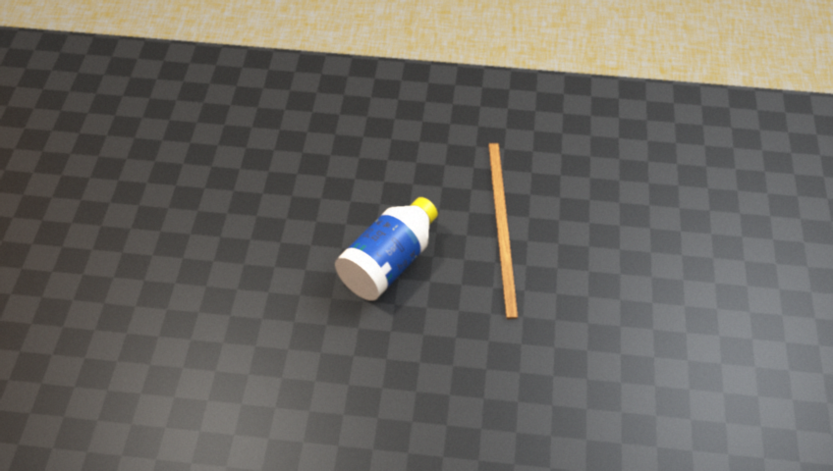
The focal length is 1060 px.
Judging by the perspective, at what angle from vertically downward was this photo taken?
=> 38°.
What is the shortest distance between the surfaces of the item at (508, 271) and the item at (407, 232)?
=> 3 inches.
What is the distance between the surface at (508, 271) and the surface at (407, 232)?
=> 5 inches.
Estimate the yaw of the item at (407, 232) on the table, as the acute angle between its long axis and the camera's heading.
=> 37°.
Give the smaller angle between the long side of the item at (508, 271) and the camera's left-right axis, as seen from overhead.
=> 88°.
